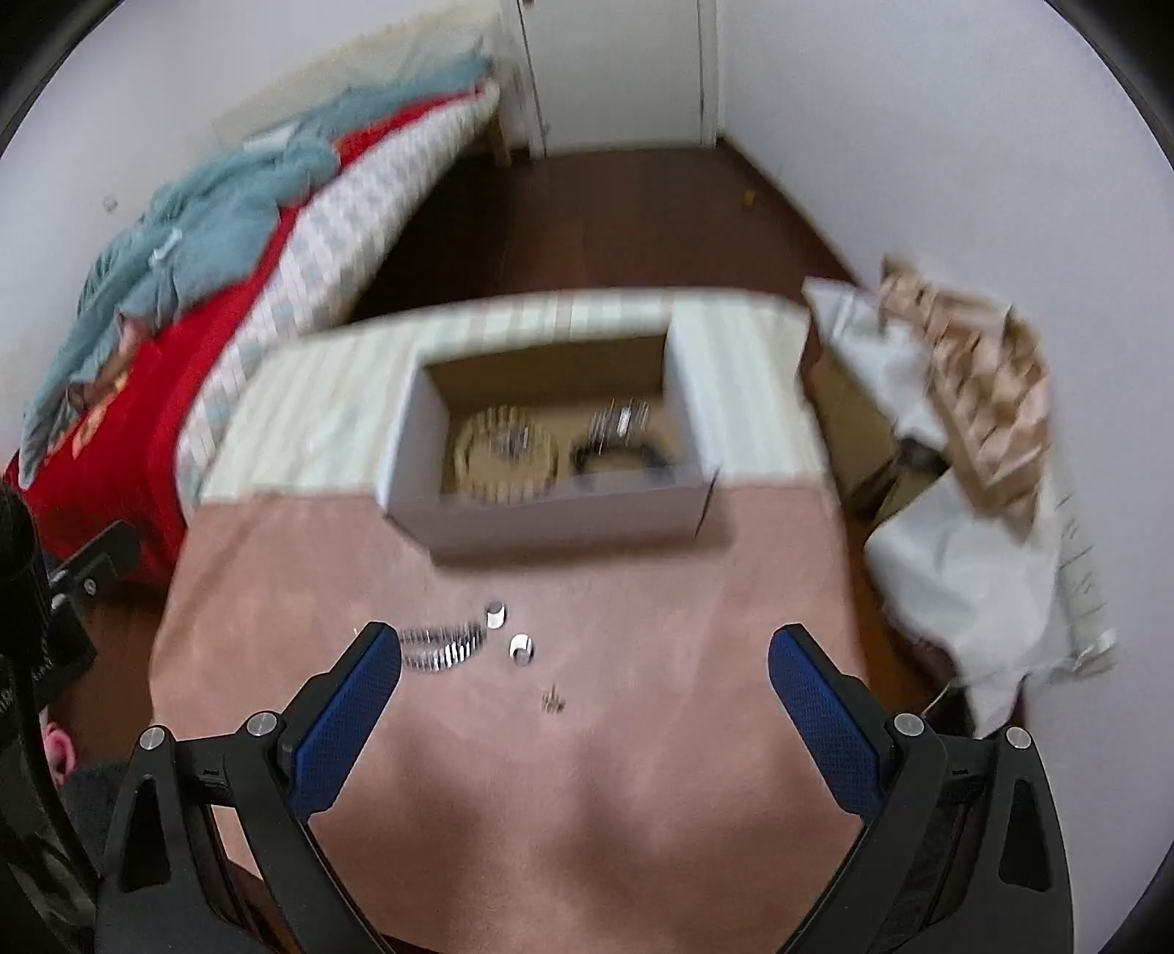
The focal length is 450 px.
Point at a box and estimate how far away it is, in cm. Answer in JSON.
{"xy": [560, 382], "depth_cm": 32.2}
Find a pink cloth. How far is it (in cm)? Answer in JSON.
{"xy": [666, 813], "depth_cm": 20.3}
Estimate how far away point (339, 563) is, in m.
0.30
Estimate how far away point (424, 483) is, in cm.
28.8
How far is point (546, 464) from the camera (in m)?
0.32
